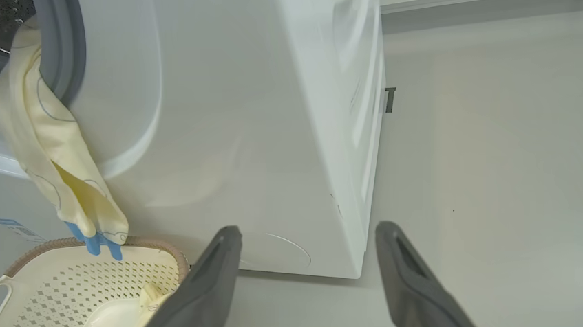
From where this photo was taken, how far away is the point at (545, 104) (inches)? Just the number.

19.9

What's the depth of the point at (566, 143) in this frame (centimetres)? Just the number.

45.0

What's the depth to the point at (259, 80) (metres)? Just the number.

0.202

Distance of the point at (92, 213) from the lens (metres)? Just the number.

0.341

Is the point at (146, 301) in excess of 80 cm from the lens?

no

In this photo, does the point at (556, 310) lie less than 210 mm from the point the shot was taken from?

no

